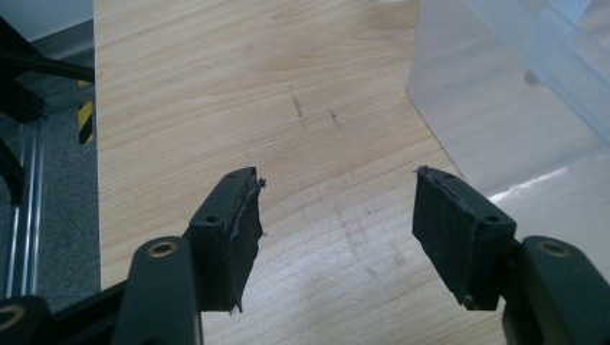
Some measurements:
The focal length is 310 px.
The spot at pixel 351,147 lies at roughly 200 mm from the camera.
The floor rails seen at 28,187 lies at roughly 978 mm from the camera.
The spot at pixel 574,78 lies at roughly 89 mm from the camera.
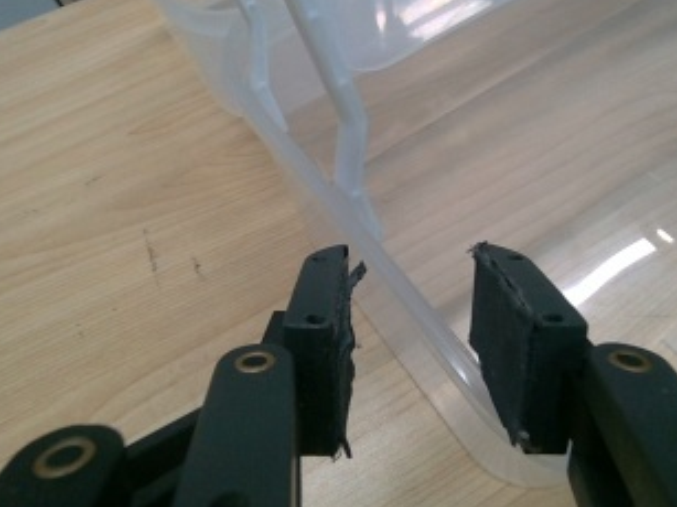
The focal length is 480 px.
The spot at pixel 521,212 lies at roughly 232 mm from the camera.
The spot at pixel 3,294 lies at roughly 258 mm from the camera.
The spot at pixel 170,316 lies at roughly 236 mm from the camera.
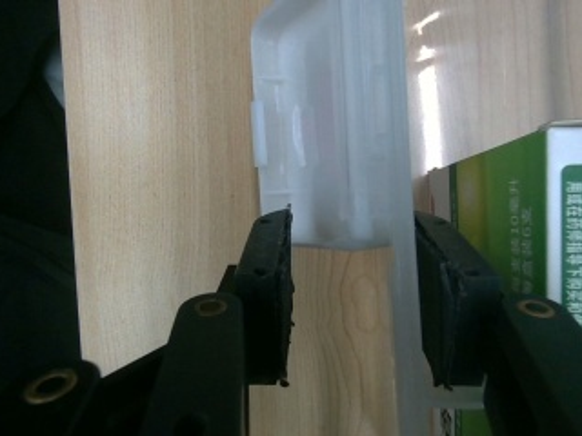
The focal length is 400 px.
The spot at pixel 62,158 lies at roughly 249 mm from the camera.
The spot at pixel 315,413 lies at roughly 172 mm from the camera.
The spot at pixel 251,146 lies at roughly 173 mm from the camera.
